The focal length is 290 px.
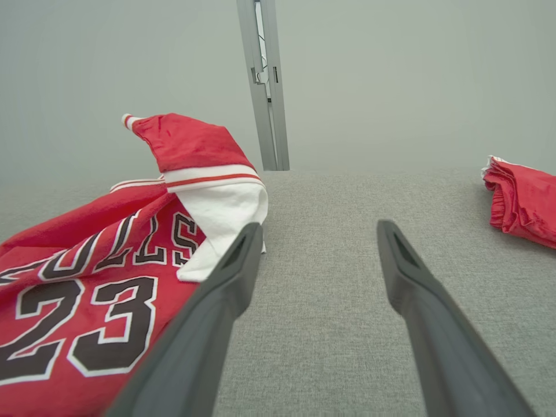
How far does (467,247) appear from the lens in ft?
0.875

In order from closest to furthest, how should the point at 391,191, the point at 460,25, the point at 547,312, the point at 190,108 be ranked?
the point at 547,312
the point at 391,191
the point at 460,25
the point at 190,108

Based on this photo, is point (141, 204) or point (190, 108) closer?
point (141, 204)

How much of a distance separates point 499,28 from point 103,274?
80.9 cm

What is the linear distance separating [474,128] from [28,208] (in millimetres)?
909

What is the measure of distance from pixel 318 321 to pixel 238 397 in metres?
0.075

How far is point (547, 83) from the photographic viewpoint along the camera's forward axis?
57.6 centimetres

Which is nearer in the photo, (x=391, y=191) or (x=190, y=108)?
(x=391, y=191)

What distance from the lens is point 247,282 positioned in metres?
0.087

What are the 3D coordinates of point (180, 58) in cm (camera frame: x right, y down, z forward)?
(-22.9, -35.7, 69.8)

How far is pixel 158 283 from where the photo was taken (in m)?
0.227

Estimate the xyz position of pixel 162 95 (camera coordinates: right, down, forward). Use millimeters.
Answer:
(-294, -290, 758)

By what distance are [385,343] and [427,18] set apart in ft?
2.183

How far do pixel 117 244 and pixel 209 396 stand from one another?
0.192 meters

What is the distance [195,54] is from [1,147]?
0.735 metres

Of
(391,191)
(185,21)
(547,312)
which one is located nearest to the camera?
(547,312)

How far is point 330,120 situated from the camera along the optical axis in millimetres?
717

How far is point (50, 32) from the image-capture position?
0.713 metres

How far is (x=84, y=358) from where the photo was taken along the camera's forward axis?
0.558 feet

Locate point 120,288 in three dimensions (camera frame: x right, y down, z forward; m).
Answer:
(-0.117, 0.060, 0.224)

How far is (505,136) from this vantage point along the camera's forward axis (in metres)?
0.653

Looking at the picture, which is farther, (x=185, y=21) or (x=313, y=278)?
(x=185, y=21)

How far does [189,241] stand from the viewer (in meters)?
0.275
